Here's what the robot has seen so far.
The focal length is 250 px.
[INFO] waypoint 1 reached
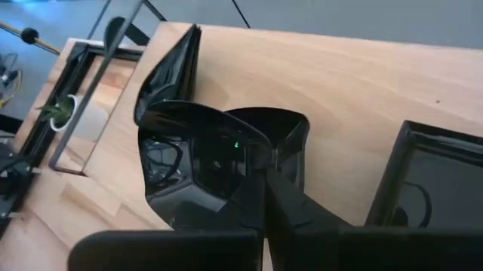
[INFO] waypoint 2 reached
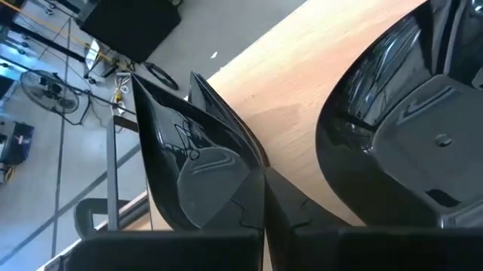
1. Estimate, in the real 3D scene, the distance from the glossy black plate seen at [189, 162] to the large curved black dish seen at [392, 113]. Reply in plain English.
About 9.8 cm.
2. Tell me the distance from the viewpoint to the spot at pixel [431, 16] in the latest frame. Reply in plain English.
About 9.5 cm.
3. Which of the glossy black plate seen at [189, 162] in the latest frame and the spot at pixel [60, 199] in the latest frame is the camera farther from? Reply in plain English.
I think the spot at pixel [60, 199] in the latest frame.
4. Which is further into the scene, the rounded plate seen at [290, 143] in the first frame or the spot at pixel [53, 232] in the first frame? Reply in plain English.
I'd go with the spot at pixel [53, 232] in the first frame.
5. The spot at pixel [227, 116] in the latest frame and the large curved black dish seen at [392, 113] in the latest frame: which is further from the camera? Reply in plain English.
It would be the spot at pixel [227, 116] in the latest frame.
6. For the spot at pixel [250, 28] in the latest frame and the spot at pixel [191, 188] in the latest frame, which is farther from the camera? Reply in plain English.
The farther one is the spot at pixel [250, 28] in the latest frame.
